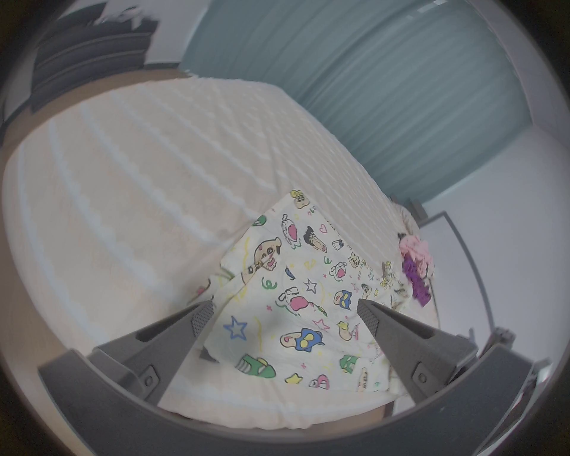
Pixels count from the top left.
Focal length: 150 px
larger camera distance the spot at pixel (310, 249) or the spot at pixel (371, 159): spot at pixel (371, 159)
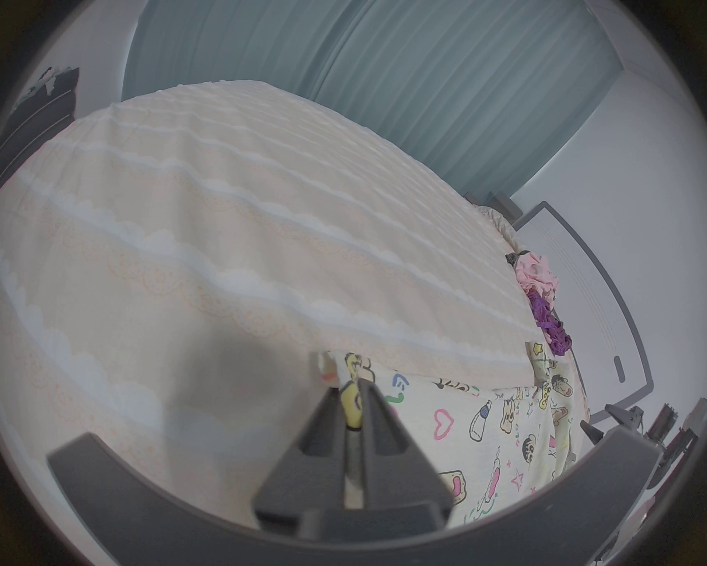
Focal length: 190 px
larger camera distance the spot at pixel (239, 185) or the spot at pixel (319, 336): spot at pixel (239, 185)
